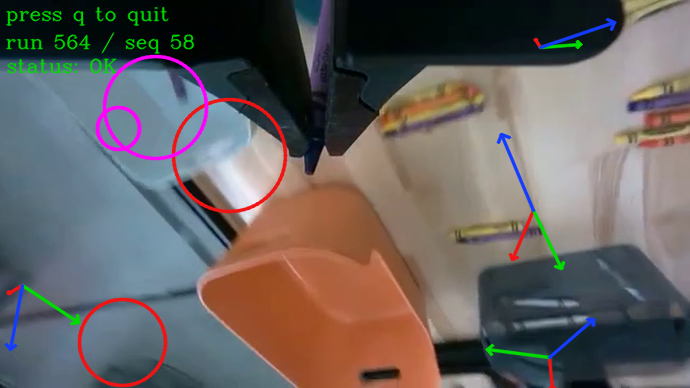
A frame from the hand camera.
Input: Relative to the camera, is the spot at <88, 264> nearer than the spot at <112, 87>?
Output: no
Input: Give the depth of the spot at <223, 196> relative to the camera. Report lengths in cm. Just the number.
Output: 42.5
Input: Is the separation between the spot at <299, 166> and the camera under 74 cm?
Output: yes
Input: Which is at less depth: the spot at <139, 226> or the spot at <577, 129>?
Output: spot at <577, 129>
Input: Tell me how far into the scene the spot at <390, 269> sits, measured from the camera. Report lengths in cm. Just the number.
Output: 35.0
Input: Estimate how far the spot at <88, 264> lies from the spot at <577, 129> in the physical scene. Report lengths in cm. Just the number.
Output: 257.7
